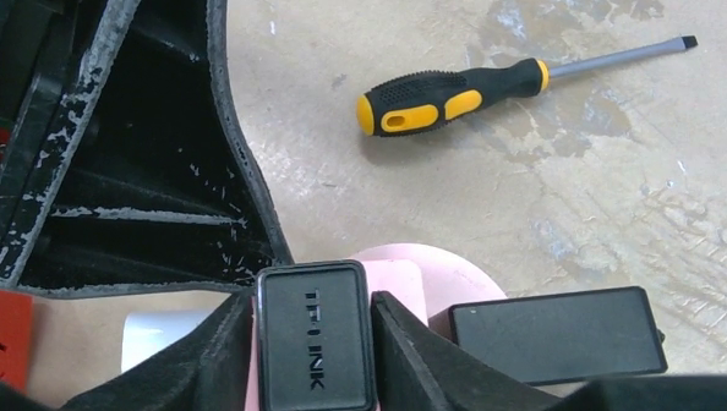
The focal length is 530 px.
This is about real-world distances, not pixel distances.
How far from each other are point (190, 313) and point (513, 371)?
4.38 inches

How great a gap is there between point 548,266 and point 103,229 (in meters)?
0.212

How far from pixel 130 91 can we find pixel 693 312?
0.268 metres

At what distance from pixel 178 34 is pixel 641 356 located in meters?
0.172

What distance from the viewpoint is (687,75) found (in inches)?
12.18

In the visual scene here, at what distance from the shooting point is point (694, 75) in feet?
1.015

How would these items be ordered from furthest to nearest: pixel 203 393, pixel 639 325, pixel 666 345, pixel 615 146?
1. pixel 615 146
2. pixel 666 345
3. pixel 639 325
4. pixel 203 393

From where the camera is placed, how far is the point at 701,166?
290 mm

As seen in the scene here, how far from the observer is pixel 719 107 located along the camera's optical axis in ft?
0.994

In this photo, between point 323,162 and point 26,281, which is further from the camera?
point 323,162

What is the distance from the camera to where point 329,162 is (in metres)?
0.280

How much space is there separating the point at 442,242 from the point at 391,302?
0.452ft

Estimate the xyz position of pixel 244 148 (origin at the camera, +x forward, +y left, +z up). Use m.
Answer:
(0.122, 0.028, 0.013)

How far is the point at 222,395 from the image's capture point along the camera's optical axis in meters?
0.093

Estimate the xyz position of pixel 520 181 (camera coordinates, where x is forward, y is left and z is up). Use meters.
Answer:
(0.282, -0.080, 0.012)

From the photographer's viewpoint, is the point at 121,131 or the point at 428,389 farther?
the point at 121,131

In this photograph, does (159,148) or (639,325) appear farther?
(639,325)

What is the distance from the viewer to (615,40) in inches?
12.42

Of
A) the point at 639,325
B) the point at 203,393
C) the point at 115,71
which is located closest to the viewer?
the point at 203,393

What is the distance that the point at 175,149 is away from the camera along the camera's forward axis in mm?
117

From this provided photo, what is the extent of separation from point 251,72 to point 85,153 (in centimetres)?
19.8

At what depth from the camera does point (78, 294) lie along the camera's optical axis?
118 mm

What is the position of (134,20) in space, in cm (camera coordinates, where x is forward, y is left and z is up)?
(9.0, 4.0, 3.2)
